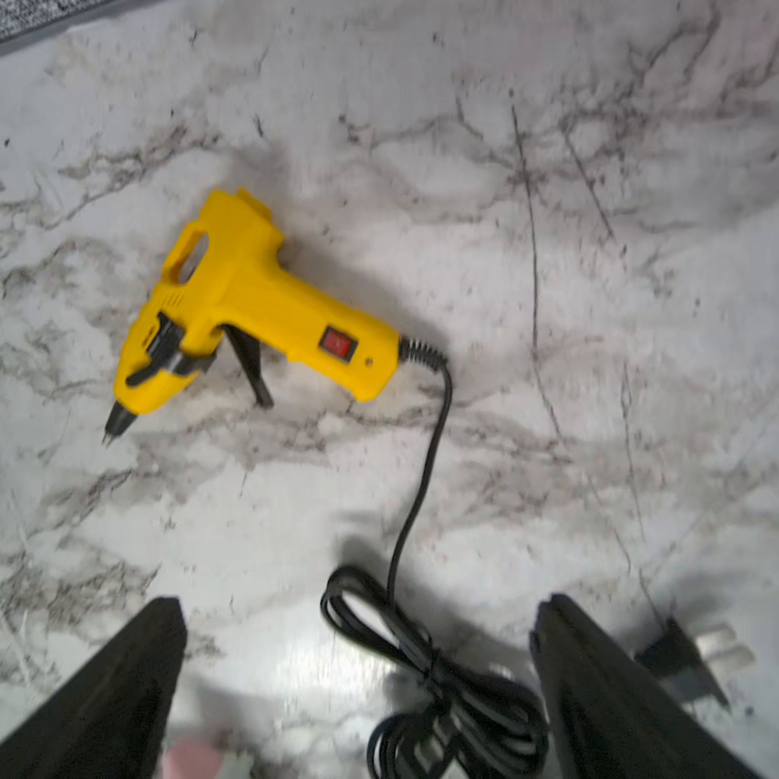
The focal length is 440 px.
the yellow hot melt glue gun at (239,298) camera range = 18.6 centimeters
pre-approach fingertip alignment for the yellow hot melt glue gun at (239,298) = left by 5.3 centimeters; up by 3.3 centimeters
